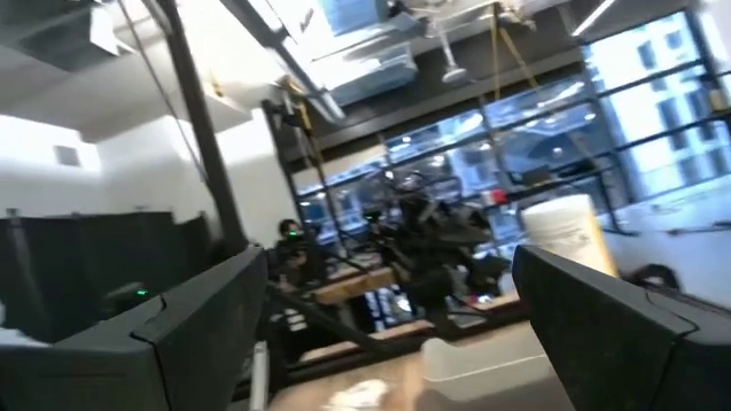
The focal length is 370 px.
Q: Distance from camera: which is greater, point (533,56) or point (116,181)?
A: point (533,56)
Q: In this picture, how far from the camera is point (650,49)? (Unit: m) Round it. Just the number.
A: 4.3
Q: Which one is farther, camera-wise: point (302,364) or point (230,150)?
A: point (230,150)
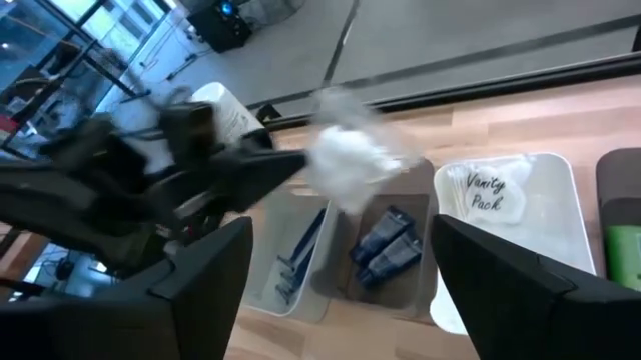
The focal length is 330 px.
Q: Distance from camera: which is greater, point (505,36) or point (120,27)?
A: point (120,27)
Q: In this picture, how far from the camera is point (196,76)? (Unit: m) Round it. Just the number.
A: 3.7
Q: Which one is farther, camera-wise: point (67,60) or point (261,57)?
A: point (67,60)
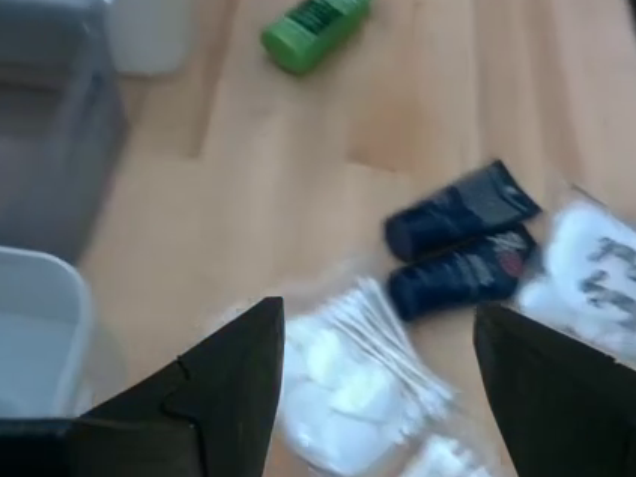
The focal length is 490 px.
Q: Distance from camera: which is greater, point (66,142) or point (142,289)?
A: point (142,289)
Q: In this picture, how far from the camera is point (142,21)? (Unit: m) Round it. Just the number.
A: 0.3
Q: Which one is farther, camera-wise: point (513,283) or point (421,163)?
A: point (421,163)
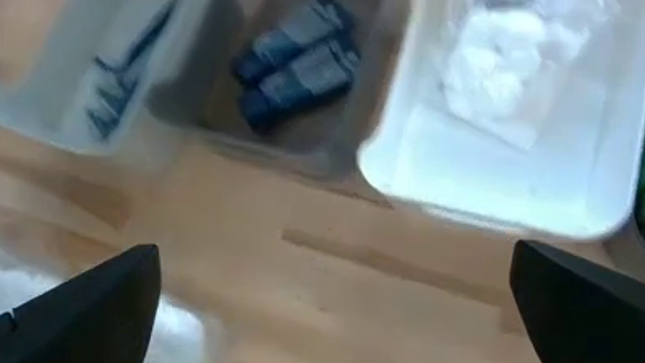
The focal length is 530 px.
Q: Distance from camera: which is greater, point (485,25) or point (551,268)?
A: point (485,25)
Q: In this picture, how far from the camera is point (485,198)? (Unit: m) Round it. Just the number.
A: 0.4
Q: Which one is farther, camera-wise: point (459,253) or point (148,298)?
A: point (459,253)
